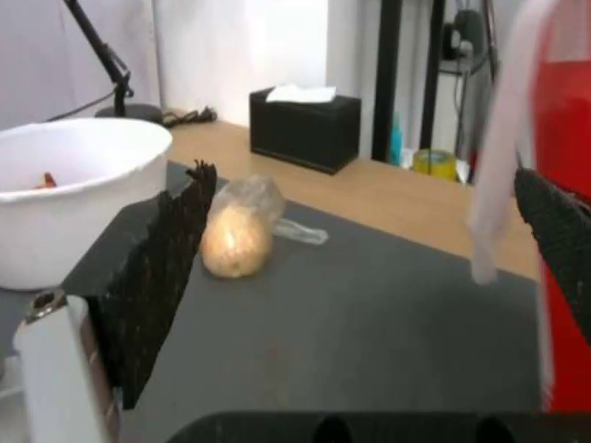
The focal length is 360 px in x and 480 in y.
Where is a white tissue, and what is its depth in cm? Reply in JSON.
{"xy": [283, 93], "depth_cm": 71.8}
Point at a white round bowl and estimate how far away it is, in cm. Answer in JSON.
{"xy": [106, 163], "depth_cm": 53.8}
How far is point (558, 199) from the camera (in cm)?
10.3
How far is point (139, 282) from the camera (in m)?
0.082
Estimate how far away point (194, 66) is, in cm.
97.2
